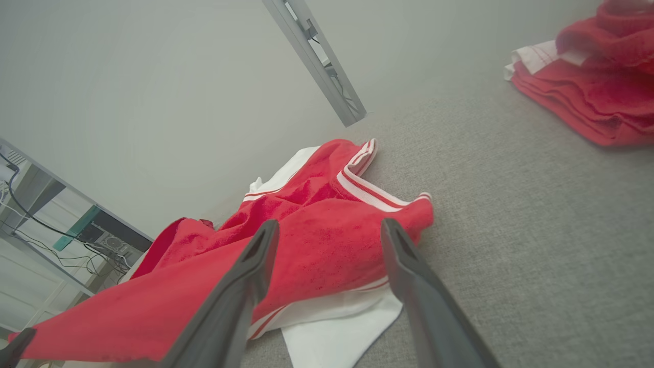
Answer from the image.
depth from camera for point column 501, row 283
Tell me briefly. Around 11.8 centimetres.
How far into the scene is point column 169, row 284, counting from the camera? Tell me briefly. Looks like 18.7 centimetres.
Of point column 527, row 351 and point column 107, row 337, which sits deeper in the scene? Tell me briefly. Probably point column 107, row 337.
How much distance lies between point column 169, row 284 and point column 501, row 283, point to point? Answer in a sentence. They're about 21.4 centimetres apart.
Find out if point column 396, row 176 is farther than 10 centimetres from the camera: yes
